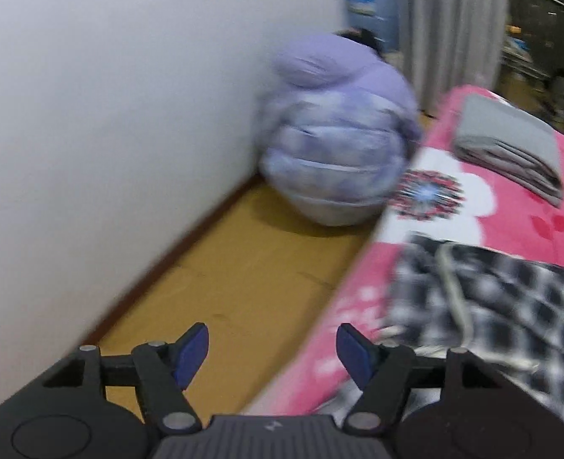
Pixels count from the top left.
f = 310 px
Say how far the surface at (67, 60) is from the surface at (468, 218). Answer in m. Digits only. 0.835
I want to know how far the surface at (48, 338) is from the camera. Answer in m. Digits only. 0.691
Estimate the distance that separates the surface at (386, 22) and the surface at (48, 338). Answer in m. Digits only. 1.891
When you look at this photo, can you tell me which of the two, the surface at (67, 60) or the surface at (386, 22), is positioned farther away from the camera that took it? surface at (386, 22)
